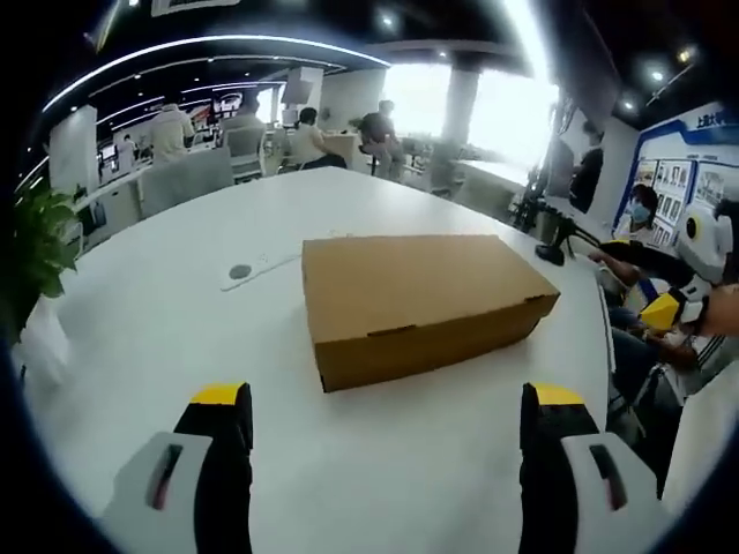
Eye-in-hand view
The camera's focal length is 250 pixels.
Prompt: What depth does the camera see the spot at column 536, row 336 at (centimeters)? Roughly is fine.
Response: Roughly 32 centimeters from the viewpoint.

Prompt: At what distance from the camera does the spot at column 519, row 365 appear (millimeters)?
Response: Depth: 277 millimeters.

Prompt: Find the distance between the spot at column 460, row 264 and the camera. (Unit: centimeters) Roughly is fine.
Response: 28 centimeters from the camera.

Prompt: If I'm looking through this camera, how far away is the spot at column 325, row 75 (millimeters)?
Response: Estimated at 4502 millimeters.

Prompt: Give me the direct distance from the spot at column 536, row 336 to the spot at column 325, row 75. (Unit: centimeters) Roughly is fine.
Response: They're about 704 centimeters apart.

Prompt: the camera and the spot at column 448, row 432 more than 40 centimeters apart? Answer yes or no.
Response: no

